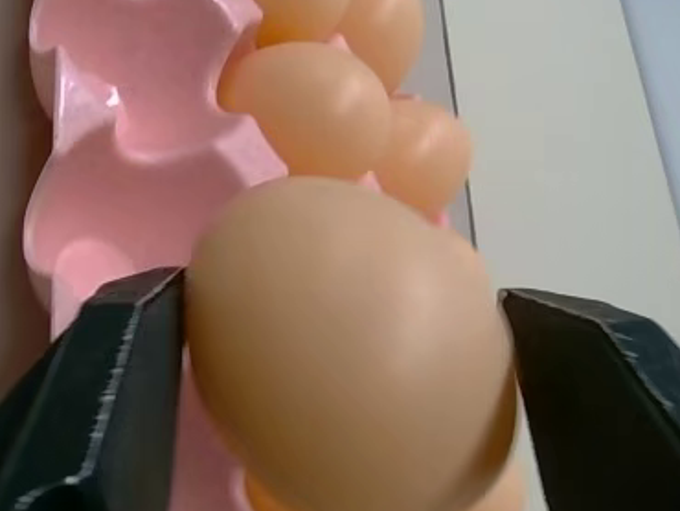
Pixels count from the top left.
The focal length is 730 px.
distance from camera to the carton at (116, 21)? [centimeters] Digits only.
16.2

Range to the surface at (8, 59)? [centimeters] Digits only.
16.2

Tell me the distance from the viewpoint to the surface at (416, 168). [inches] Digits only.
8.1

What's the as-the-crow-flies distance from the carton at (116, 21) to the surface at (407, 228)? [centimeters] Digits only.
10.5

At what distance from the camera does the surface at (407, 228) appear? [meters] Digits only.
0.092

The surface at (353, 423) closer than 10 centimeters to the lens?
Yes

